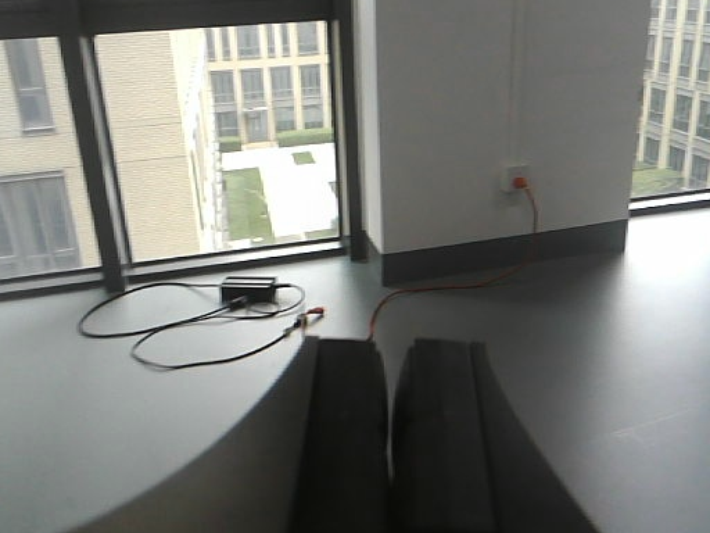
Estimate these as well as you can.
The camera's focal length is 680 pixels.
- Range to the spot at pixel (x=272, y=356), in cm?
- ~187.7 cm
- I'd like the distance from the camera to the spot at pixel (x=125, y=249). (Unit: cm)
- ~233.1 cm
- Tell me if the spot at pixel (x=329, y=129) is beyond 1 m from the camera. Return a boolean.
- true
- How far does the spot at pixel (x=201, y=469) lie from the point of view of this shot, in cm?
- ~8.7 cm
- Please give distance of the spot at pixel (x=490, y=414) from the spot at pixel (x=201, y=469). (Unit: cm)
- ~3.9 cm
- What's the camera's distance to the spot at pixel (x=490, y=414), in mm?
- ~97 mm
